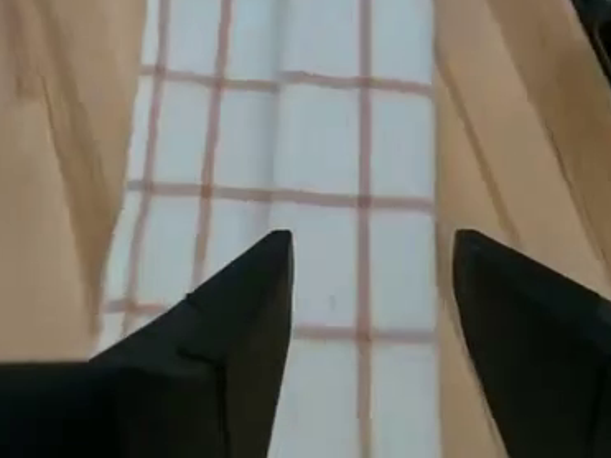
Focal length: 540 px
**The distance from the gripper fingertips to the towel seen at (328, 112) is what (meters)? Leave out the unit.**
0.208

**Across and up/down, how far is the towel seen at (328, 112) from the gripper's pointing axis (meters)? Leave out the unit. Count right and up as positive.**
(-0.012, -0.021)

